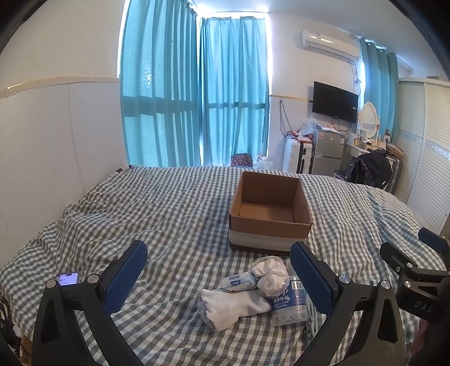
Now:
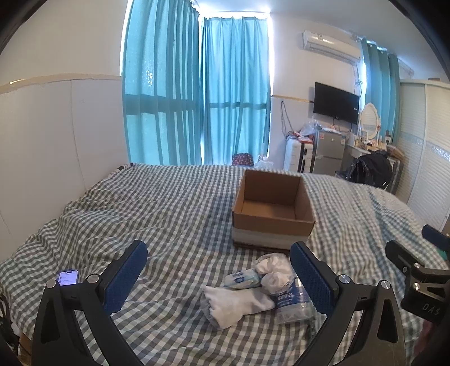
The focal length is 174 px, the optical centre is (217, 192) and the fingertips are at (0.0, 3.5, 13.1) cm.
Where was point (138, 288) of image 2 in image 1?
[137, 290]
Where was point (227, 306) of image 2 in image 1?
[223, 308]
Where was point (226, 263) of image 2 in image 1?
[223, 266]
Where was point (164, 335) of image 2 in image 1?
[163, 336]
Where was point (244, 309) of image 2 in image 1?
[240, 311]
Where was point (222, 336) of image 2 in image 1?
[219, 338]
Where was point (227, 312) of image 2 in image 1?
[223, 315]
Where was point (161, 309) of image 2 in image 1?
[159, 311]
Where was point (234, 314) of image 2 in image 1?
[230, 317]
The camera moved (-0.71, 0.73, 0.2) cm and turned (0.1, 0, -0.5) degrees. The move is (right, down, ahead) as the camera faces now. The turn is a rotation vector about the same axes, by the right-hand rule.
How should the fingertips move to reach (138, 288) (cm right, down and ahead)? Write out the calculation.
In image 1: (137, 290)
Lens distortion: too large to triangulate
Estimated depth ~ 27.6 cm
Right of the camera ~ -15.5 cm
Down from the camera ~ 18.6 cm
From the fingertips = (right, down, depth) - fingertips = (-15.5, 18.6, 27.6) - (0.0, 3.5, 13.1) = (-15.5, 15.1, 14.5) cm
Between the fingers? no
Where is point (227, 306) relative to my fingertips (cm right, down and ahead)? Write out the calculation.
In image 1: (223, 308)
Lens distortion: too large to triangulate
Estimated depth ~ 22.2 cm
Right of the camera ~ 1.4 cm
Down from the camera ~ 17.2 cm
From the fingertips = (right, down, depth) - fingertips = (1.4, 17.2, 22.2) - (0.0, 3.5, 13.1) = (1.4, 13.7, 9.1) cm
Between the fingers? no
